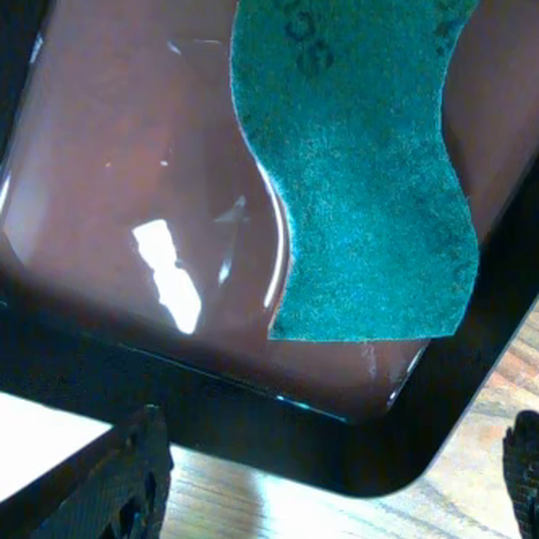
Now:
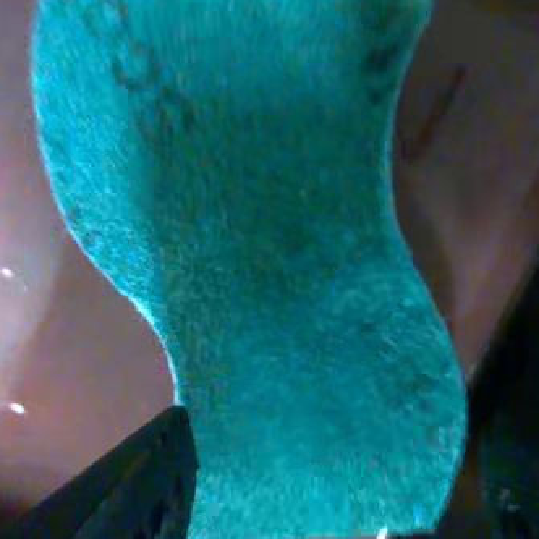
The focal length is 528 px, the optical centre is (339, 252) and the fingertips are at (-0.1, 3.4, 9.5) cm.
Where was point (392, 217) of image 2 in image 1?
[439, 129]
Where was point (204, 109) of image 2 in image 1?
[340, 54]
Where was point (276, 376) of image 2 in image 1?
[365, 227]
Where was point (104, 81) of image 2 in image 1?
[279, 34]
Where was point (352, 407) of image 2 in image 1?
[408, 252]
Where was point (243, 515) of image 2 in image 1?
[335, 321]
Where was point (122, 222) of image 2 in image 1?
[277, 124]
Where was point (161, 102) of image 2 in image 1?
[314, 49]
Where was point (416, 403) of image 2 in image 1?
[448, 253]
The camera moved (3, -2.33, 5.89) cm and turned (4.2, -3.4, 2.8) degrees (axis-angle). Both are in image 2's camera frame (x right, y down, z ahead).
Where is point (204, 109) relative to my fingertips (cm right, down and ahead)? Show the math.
Same point in image 1: (340, 54)
Lens distortion: small
With the camera's turn undone = (340, 54) rotated by (-4.2, 3.4, -2.8) degrees = (362, 96)
Parallax in x = 362 - 204 = 158 px
Pixels from centre = 362 - 339 = 23 px
Depth = (focal length * move right - pixels from centre * move ahead) / parallax = (528 * 3 - 23 * 5.89) / 158 = (1584 - 135.47) / 158 = 1448.53 / 158 = 9.2 cm
Right of the camera = (x - centre x) * depth / focal length = (204 - 339) * 9.2 / 528 = -2.4 cm
Down from the camera = (y - centre y) * depth / focal length = (109 - 252) * 9.2 / 528 = -2.5 cm
Offset = (right, down, depth) - fingertips = (-2.4, -2.5, 9.2) - (-0.1, 3.4, 9.5) = (-2.3, -5.9, -0.3) cm
Between the fingers? no
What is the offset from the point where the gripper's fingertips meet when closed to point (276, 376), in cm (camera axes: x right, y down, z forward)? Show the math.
Same point in image 1: (365, 227)
Lens distortion: small
With the camera's turn undone = (365, 227) rotated by (-4.2, 3.4, -2.8) degrees = (396, 264)
Parallax in x = 396 - 276 = 120 px
Pixels from centre = 396 - 339 = 57 px
Depth = (focal length * move right - pixels from centre * move ahead) / parallax = (528 * 3 - 57 * 5.89) / 120 = (1584 - 335.73) / 120 = 1248.27 / 120 = 10.4 cm
Right of the camera = (x - centre x) * depth / focal length = (276 - 339) * 10.4 / 528 = -1.2 cm
Down from the camera = (y - centre y) * depth / focal length = (376 - 252) * 10.4 / 528 = 2.4 cm
Offset = (right, down, depth) - fingertips = (-1.2, 2.4, 10.4) - (-0.1, 3.4, 9.5) = (-1.1, -1.0, 0.9) cm
Between the fingers? maybe
